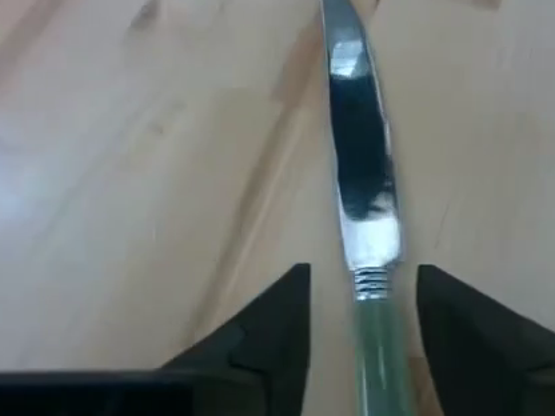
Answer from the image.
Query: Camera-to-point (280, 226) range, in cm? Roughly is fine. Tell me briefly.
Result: Maybe 13cm.
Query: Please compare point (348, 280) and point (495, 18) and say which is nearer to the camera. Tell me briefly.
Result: Pretty sure it's point (348, 280).
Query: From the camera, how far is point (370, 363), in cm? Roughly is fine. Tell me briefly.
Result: That's 11cm.
